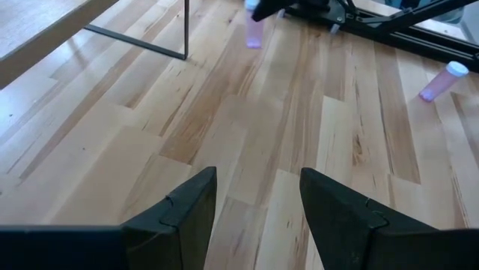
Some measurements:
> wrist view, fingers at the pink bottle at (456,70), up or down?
Up.
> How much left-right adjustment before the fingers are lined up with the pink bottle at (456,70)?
Right by 11.7 inches.
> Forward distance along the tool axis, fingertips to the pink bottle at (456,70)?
10.2 inches.
